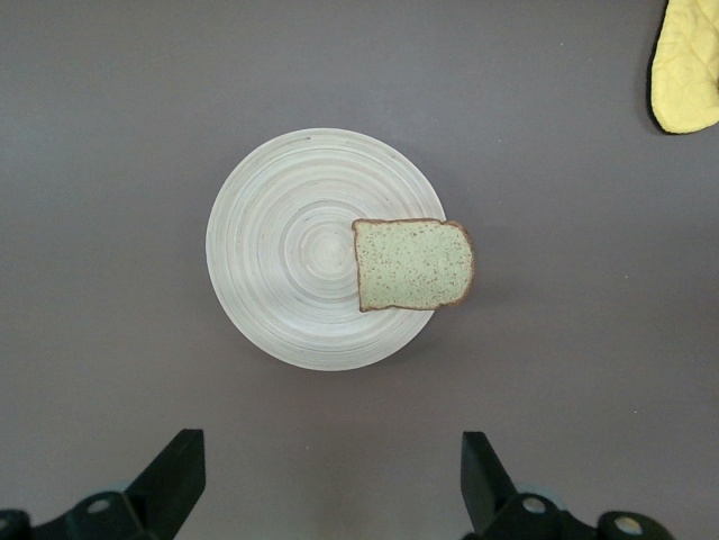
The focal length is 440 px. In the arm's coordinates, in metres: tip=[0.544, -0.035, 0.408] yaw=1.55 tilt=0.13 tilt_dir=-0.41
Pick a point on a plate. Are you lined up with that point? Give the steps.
Plate: at (281, 236)
Going straight down, the gripper lands at: (369, 260)
Error right in the image ≈ -0.113 m
Error up in the image ≈ 0.029 m
Image right, in the arm's axes = (cos(yaw), sin(yaw)) = (cos(1.55), sin(1.55)) = (0.021, 1.000)
Image up, in the arm's axes = (-sin(yaw), cos(yaw)) = (-1.000, 0.021)
Move = error right × image right + error up × image up = -0.113 × (0.021, 1.000) + 0.029 × (-1.000, 0.021) = (-0.031, -0.112) m
Target = tip + move = (0.544, -0.035) + (-0.031, -0.112) = (0.513, -0.147) m
Length of the move = √((-0.031)² + (-0.112)²) = 0.116 m
Lined up (within 0.02 m)? 0.116 ≥ 0.02, so no
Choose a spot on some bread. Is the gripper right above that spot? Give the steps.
Bread: at (416, 263)
Going straight down, the gripper lands at: (369, 260)
Error right in the image ≈ 0.055 m
Error up in the image ≈ -0.002 m
Image right, in the arm's axes = (cos(yaw), sin(yaw)) = (cos(1.55), sin(1.55)) = (0.021, 1.000)
Image up, in the arm's axes = (-sin(yaw), cos(yaw)) = (-1.000, 0.021)
Move = error right × image right + error up × image up = 0.055 × (0.021, 1.000) + (-0.002) × (-1.000, 0.021) = (0.003, 0.055) m
Target = tip + move = (0.544, -0.035) + (0.003, 0.055) = (0.547, 0.020) m
Length of the move = √(0.003² + 0.055²) = 0.055 m
Lined up (within 0.02 m)? 0.055 ≥ 0.02, so no
